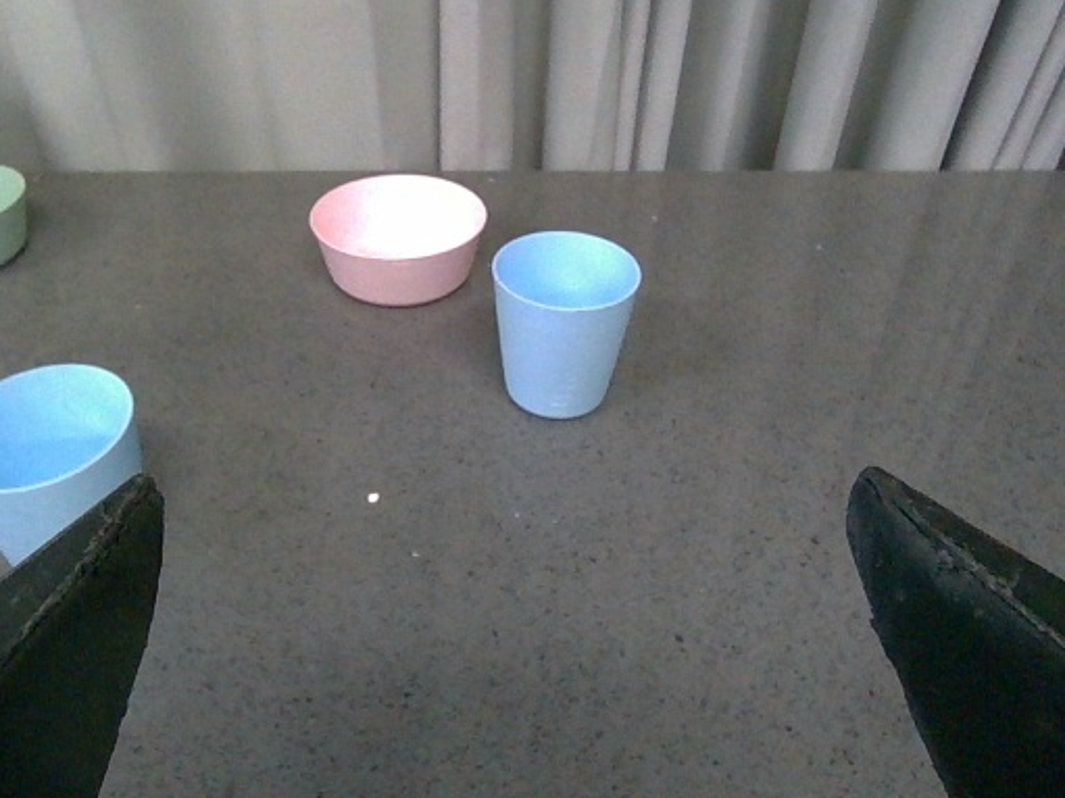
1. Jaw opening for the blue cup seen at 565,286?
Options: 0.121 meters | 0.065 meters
0.065 meters
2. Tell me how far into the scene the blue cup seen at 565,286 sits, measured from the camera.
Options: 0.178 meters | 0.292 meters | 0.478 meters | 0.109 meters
0.478 meters
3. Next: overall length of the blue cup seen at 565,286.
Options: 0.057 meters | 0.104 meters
0.104 meters
